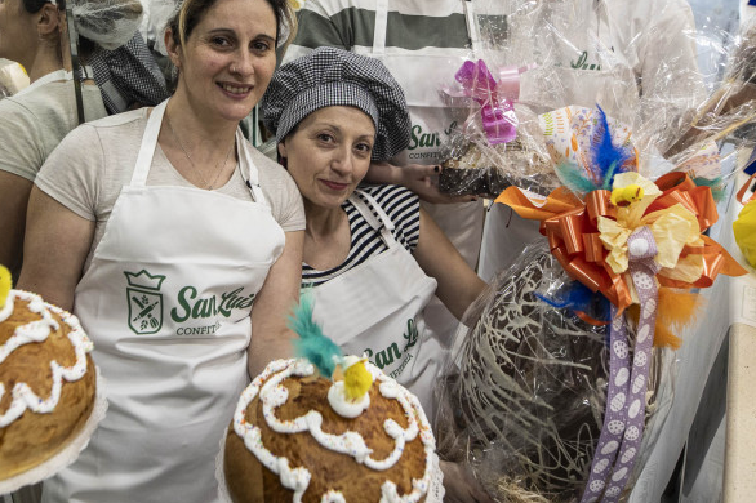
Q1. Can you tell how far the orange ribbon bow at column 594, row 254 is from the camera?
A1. Approximately 88.8 cm.

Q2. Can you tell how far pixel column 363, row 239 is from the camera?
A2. Approximately 126.3 cm.

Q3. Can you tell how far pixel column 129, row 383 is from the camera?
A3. Approximately 103.1 cm.

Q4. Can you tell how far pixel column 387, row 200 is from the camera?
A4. Approximately 130.9 cm.

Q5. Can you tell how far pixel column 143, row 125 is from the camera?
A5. Approximately 109.9 cm.

